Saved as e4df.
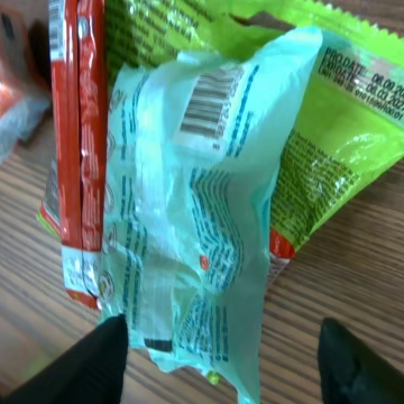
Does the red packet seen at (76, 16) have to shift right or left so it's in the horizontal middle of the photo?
right

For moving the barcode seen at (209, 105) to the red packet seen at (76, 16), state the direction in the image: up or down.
up

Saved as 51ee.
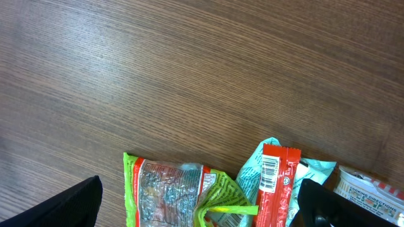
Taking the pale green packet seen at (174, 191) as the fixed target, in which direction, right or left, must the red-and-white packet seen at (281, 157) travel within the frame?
left

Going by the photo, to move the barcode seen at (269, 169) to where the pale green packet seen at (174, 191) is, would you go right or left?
left

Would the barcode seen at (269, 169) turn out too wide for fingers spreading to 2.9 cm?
no

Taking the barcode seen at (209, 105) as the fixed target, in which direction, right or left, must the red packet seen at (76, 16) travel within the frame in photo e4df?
right

